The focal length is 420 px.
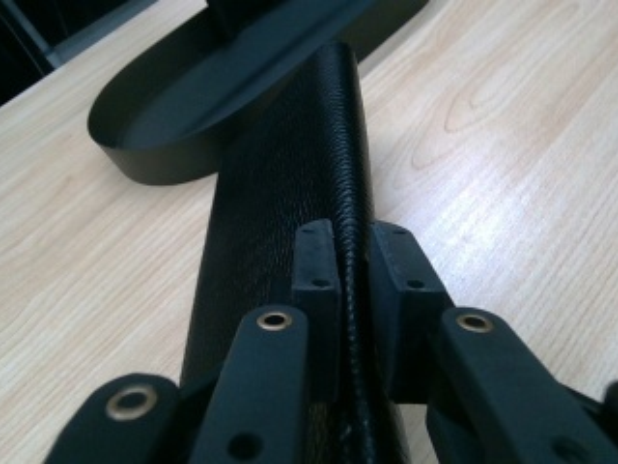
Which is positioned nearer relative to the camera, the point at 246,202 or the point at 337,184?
the point at 337,184

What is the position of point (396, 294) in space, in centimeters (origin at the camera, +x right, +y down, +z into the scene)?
(1.6, 1.2, 7.7)

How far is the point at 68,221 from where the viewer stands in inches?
10.66

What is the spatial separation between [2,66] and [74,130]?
1456 millimetres

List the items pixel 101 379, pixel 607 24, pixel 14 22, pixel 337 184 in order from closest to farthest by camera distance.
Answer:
pixel 337 184, pixel 101 379, pixel 607 24, pixel 14 22

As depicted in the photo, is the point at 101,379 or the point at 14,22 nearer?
the point at 101,379

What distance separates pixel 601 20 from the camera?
23.0 centimetres

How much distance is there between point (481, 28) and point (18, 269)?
12.82 inches

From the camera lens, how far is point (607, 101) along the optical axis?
193mm

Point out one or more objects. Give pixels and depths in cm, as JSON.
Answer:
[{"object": "black case", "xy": [286, 182], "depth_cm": 17.1}]

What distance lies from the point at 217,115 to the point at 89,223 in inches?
4.41

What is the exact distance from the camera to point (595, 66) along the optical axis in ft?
0.686

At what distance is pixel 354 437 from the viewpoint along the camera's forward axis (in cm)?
7.8

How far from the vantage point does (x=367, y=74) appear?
10.62 inches

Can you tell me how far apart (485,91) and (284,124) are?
0.112 m

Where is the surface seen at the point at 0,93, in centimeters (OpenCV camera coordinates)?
(-97.6, -43.8, 130.7)

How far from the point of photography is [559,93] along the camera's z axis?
0.674 ft

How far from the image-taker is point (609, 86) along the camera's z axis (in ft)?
0.652
